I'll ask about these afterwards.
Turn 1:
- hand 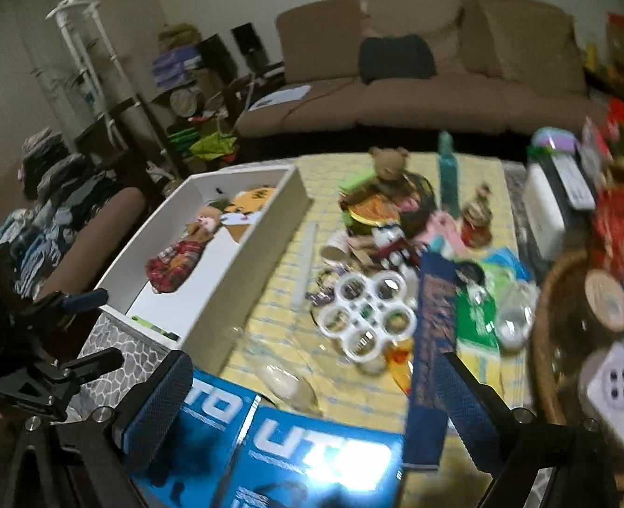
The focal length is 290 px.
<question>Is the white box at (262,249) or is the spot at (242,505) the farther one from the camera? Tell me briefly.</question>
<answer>I'd go with the white box at (262,249).</answer>
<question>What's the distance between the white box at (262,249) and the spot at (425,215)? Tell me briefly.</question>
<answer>That's roughly 0.280 metres.</answer>
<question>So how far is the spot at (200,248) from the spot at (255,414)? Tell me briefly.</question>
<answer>About 0.422 metres, straight-line.</answer>
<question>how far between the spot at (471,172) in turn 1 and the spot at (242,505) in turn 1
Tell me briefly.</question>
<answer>That's roughly 0.709 metres.</answer>
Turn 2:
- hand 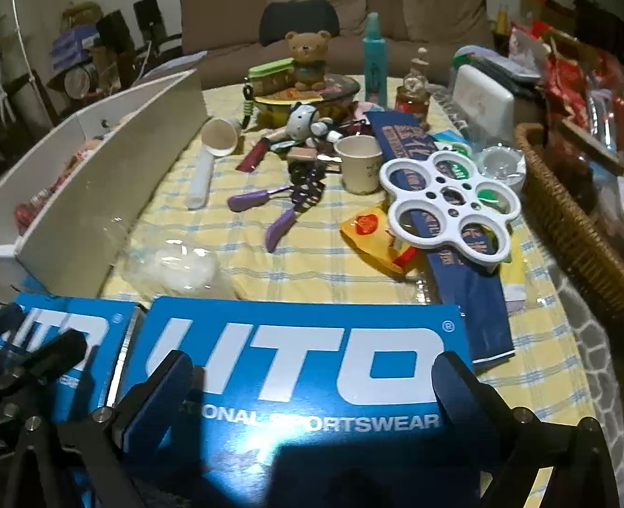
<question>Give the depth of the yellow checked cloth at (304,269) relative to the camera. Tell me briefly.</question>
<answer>0.233 metres.</answer>
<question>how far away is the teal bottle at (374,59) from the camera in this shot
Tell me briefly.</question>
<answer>I'd estimate 0.352 metres.</answer>
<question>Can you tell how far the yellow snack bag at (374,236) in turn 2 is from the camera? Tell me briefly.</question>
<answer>Roughly 0.233 metres from the viewpoint.</answer>
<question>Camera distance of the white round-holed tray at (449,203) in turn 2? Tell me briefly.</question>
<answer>Roughly 0.191 metres from the viewpoint.</answer>
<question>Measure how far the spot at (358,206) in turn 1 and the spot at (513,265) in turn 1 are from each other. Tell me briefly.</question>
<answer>Roughly 0.282 metres.</answer>
